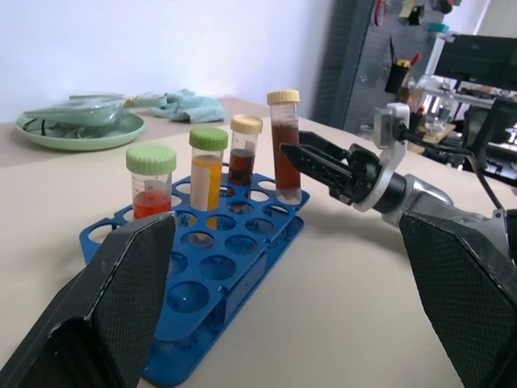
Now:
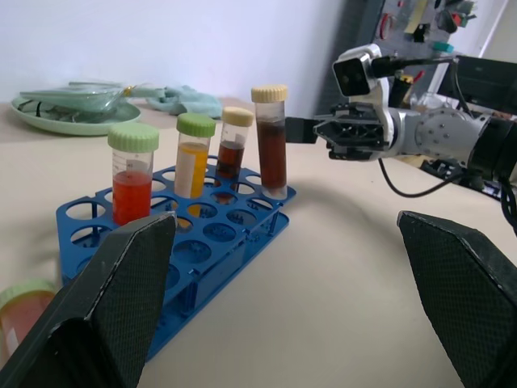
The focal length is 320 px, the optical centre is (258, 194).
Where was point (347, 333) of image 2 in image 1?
[375, 335]
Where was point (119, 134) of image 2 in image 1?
[138, 159]
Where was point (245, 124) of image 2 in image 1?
[255, 132]
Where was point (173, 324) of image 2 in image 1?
[205, 341]
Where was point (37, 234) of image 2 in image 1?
[60, 259]
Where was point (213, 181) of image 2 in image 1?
[226, 189]
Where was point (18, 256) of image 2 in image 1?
[45, 283]
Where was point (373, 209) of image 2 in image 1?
hidden
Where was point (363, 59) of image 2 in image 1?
moved
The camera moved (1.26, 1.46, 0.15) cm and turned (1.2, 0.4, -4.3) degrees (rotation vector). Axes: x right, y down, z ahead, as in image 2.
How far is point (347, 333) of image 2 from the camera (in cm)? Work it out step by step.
Same point in image 1: (375, 335)
Lens distortion: small
Without the rotation = (375, 335) rotated by (-1.2, -0.4, 4.3) degrees = (362, 351)
Parallax in y = 351 - 333 = 18 px
Pixels from centre = 351 - 194 = 157 px
Depth = (focal length * move down - pixels from centre * move ahead) / parallax = (320 * 1.46 - 157 * 0.15) / 18 = (467.2 - 23.55) / 18 = 443.65 / 18 = 24.6 cm
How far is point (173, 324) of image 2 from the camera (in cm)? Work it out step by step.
Same point in image 1: (205, 341)
Lens distortion: small
Without the rotation = (205, 341) rotated by (-1.2, -0.4, 4.3) degrees = (191, 345)
Parallax in y = 345 - 324 = 21 px
Pixels from centre = 345 - 194 = 151 px
Depth = (focal length * move down - pixels from centre * move ahead) / parallax = (320 * 1.46 - 151 * 0.15) / 21 = (467.2 - 22.65) / 21 = 444.55 / 21 = 21.2 cm
